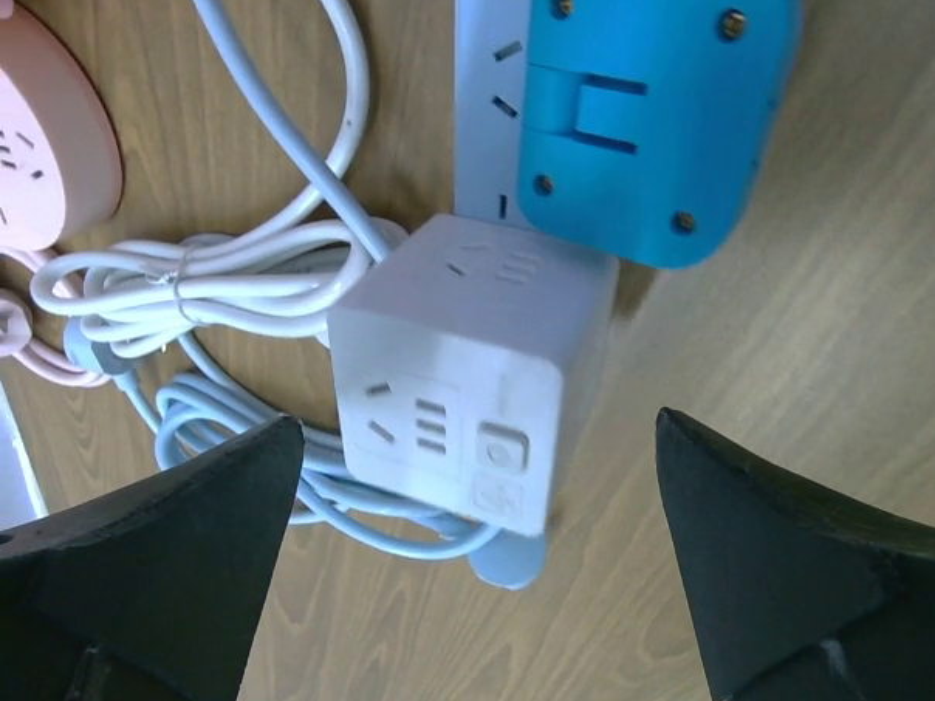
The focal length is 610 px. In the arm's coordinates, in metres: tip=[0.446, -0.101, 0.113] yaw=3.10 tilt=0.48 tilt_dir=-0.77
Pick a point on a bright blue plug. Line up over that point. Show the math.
Bright blue plug: pixel (658, 71)
Where the gripper would land: (476, 427)
Gap right in the picture ≈ 0.030 m
Gap up in the picture ≈ 0.077 m
Picture right, in the arm's axes = (cos(yaw), sin(yaw)) = (cos(3.10), sin(3.10)) = (-0.999, 0.042)
Picture up, in the arm's axes = (-sin(yaw), cos(yaw)) = (-0.042, -0.999)
Move = gap right × picture right + gap up × picture up = 0.030 × (-0.999, 0.042) + 0.077 × (-0.042, -0.999) = (-0.033, -0.076) m
Goal = tip + move = (0.446, -0.101) + (-0.033, -0.076) = (0.413, -0.177) m
Distance to move = √((-0.033)² + (-0.076)²) = 0.083 m
Lined up to begin with (within 0.02 m)? 0.083 ≥ 0.02, so no
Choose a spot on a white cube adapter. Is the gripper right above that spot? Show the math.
White cube adapter: pixel (469, 339)
Where the gripper would land: (476, 427)
Gap right in the picture ≈ 0.000 m
Gap up in the picture ≈ 0.026 m
Picture right, in the arm's axes = (cos(yaw), sin(yaw)) = (cos(3.10), sin(3.10)) = (-0.999, 0.042)
Picture up, in the arm's axes = (-sin(yaw), cos(yaw)) = (-0.042, -0.999)
Move = gap right × picture right + gap up × picture up = 0.000 × (-0.999, 0.042) + 0.026 × (-0.042, -0.999) = (-0.001, -0.026) m
Goal = tip + move = (0.446, -0.101) + (-0.001, -0.026) = (0.445, -0.127) m
Distance to move = √((-0.001)² + (-0.026)²) = 0.026 m
Lined up (within 0.02 m)? 0.026 ≥ 0.02, so no
